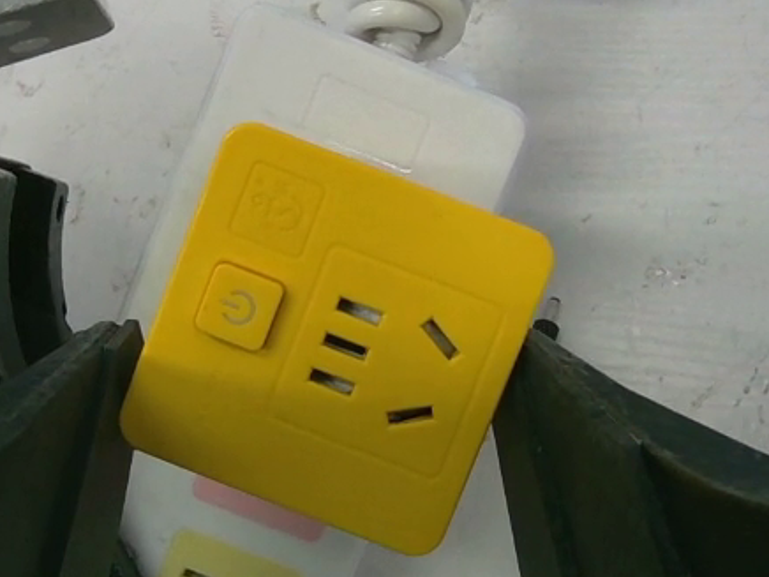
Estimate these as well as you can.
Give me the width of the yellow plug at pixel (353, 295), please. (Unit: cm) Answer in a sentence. The yellow plug at pixel (353, 295) measures 5.6 cm across.
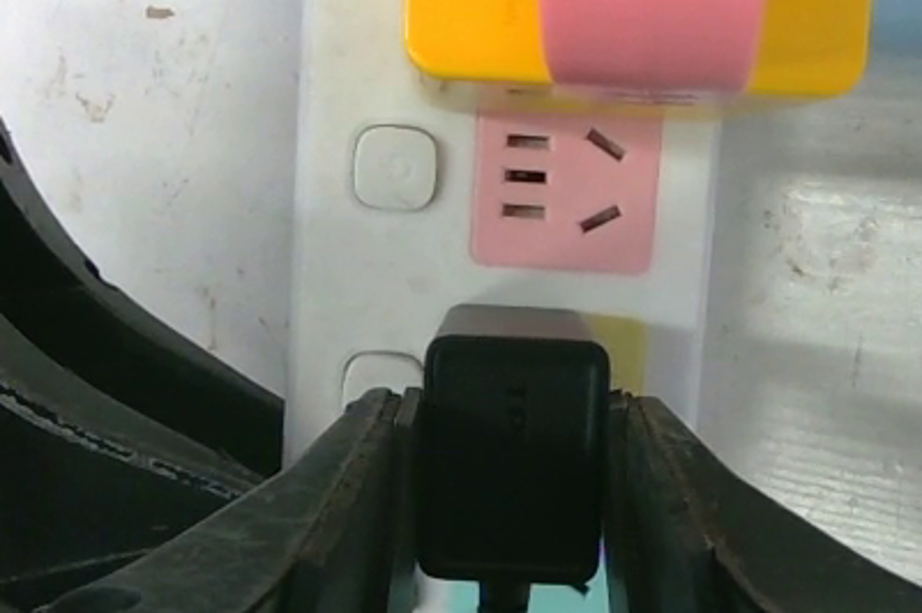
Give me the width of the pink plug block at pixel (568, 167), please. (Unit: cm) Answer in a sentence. The pink plug block at pixel (568, 167) measures 3.2 cm across.
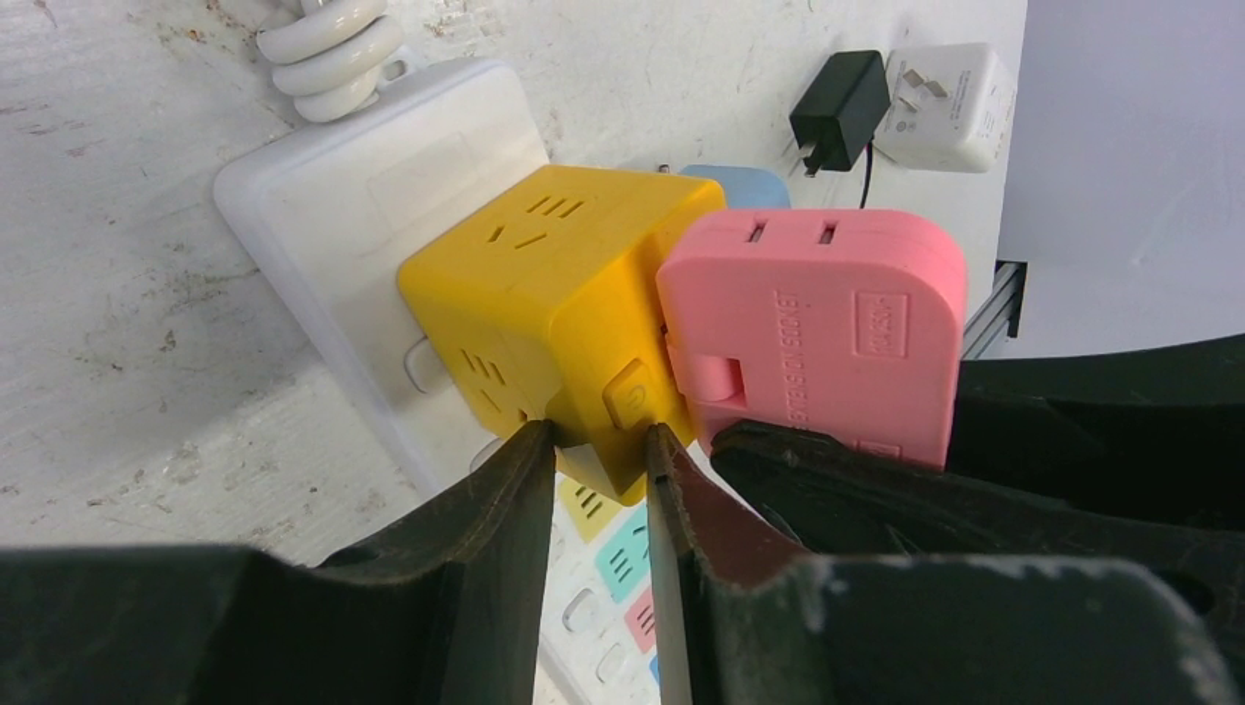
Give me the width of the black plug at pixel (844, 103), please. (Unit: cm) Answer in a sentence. The black plug at pixel (844, 103) measures 4.0 cm across.
